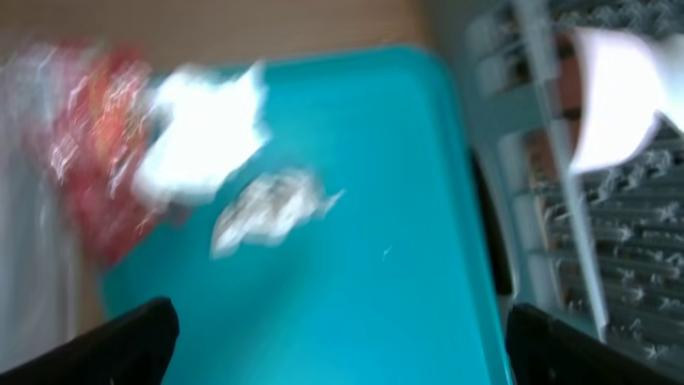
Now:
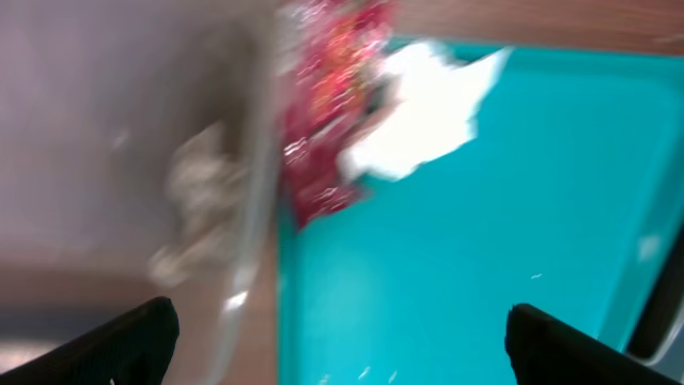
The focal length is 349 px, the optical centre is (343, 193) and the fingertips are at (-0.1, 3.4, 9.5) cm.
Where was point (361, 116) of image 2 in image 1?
[149, 144]
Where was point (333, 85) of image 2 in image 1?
[111, 125]
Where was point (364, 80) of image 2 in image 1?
[141, 115]
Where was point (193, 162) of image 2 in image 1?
out of view
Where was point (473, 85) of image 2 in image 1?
[245, 93]
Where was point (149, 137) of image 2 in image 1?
out of view
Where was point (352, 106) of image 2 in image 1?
[136, 138]
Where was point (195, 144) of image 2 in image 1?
out of view
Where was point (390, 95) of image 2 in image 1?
[170, 121]
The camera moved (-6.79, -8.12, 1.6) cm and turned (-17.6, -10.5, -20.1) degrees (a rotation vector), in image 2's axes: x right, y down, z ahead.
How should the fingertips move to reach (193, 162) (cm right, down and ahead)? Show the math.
Match in image 1: out of view, so can't triangulate
Depth by eye ≈ 19.6 cm
Right of the camera = (x - centre x) · depth / focal length = (193 - 343) · 19.6 / 349 = -8.4 cm
Down from the camera = (y - centre y) · depth / focal length = (162 - 193) · 19.6 / 349 = -1.7 cm
From the fingertips = (right, down, depth) - fingertips = (-8.4, -1.7, 19.6) - (-0.1, 3.4, 9.5) = (-8.3, -5.1, 10.1) cm
Between the fingers? no
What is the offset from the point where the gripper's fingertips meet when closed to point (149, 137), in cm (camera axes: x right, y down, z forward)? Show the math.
Match in image 1: out of view, so can't triangulate
Depth by eye ≈ 22.0 cm
Right of the camera ≈ -12.4 cm
Down from the camera ≈ -3.6 cm
From the fingertips = (right, down, depth) - fingertips = (-12.4, -3.6, 22.0) - (-0.1, 3.4, 9.5) = (-12.3, -7.0, 12.5) cm
Between the fingers? no
